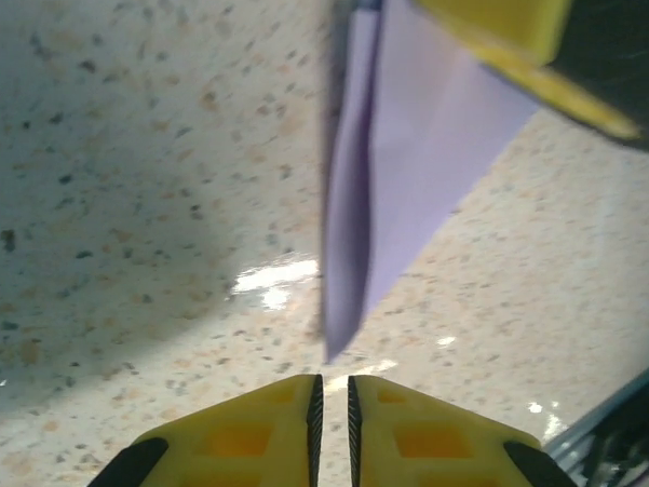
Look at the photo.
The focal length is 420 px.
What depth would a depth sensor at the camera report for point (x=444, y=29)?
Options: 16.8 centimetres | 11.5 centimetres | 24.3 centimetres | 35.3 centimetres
11.5 centimetres
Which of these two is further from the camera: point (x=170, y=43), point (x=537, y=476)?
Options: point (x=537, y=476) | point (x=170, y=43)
point (x=170, y=43)
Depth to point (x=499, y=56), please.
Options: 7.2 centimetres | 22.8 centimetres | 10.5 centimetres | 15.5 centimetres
10.5 centimetres
